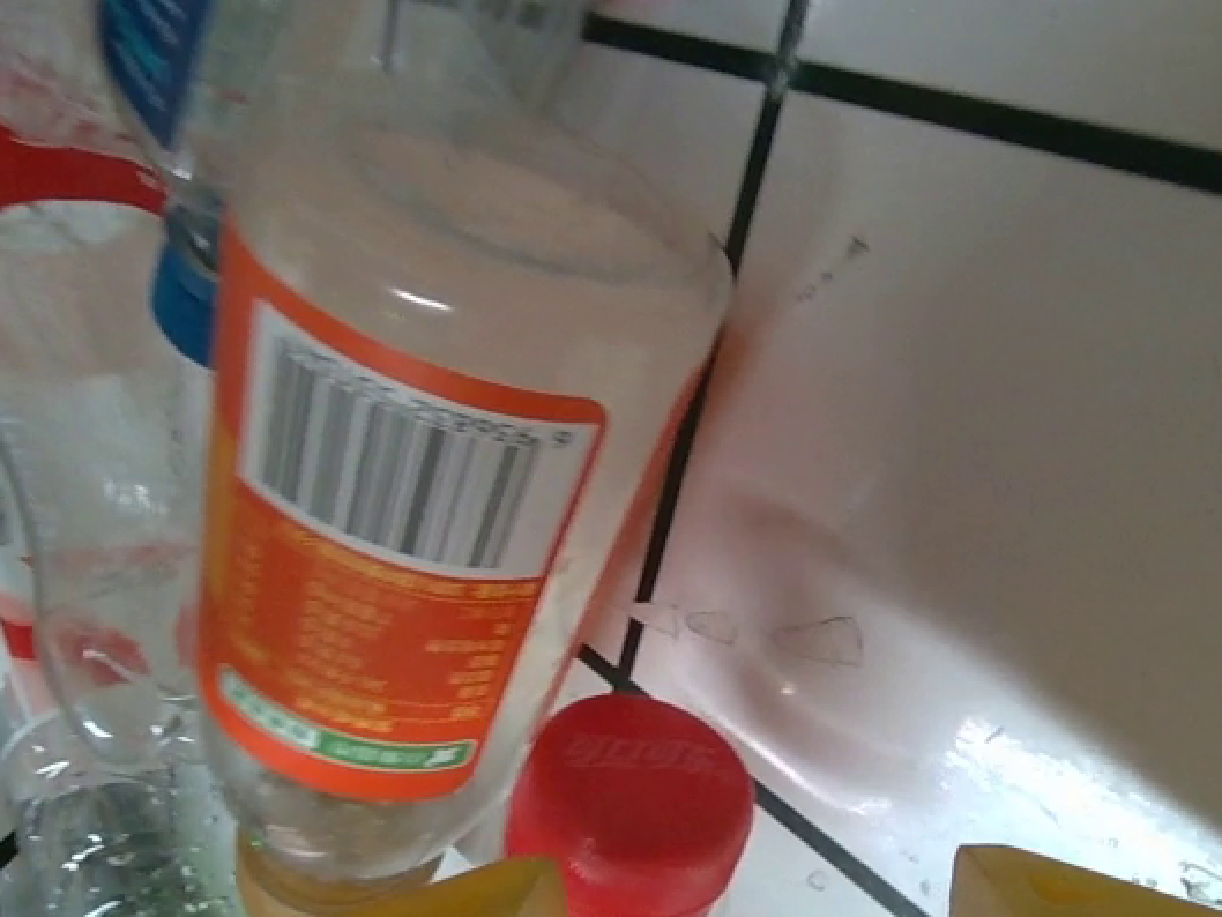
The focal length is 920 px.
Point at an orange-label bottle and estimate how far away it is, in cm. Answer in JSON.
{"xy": [393, 493], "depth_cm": 10.1}
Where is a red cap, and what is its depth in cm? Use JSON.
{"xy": [634, 793], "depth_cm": 10.8}
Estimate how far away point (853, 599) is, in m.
0.128
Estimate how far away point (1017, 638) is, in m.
0.113
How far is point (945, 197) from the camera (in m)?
0.111
